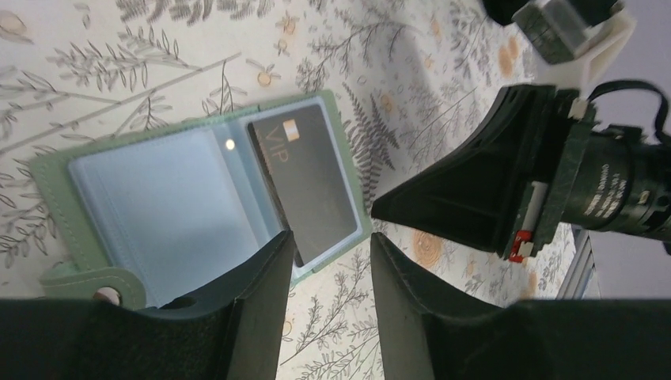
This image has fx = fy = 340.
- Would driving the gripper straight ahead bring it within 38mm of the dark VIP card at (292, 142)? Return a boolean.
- True
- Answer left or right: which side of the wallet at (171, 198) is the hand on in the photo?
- Right.
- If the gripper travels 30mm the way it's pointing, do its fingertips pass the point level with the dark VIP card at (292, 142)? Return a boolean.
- False
